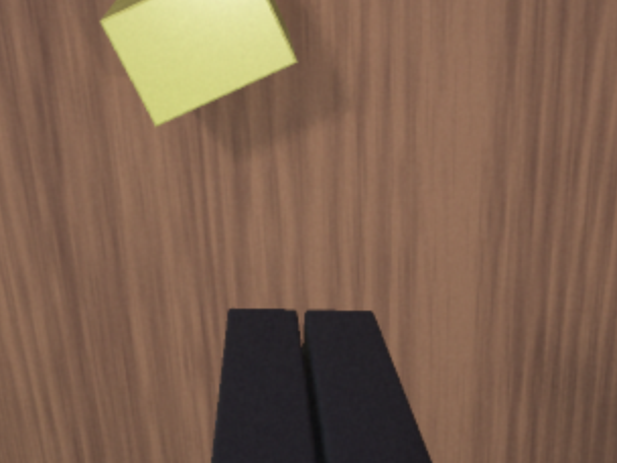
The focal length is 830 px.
[request] What is the distance between the block at 199,31 and the point at 421,313, measured point to point, in cm?
[reply] Between the block at 199,31 and the point at 421,313, the distance is 20.7 cm.
[request] Tell me the distance from the viewpoint to the block at 199,31. (in cm)
[reply] The block at 199,31 sits 30.8 cm from the camera.
[request] So how far away from us is the point at 544,399 in this picture, in cm?
[reply] The point at 544,399 has a depth from the camera of 47.5 cm.
